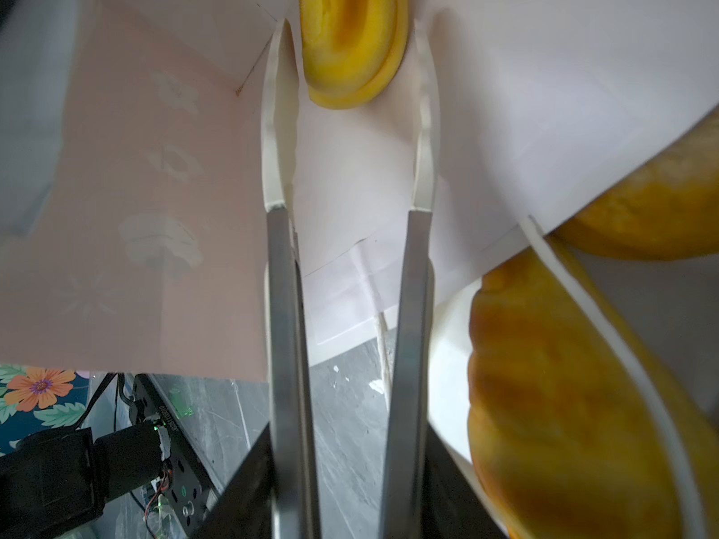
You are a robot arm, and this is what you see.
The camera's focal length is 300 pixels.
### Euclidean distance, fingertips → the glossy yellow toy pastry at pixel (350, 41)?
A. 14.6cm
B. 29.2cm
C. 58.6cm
A. 14.6cm

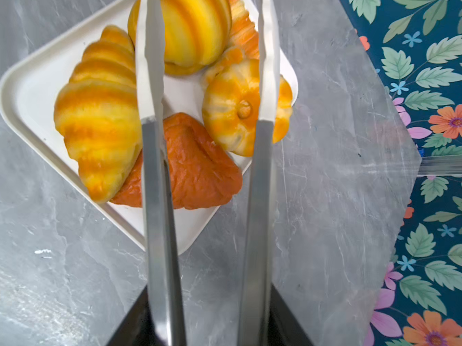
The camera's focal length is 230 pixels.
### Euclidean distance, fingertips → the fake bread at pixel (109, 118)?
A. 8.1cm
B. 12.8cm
B. 12.8cm

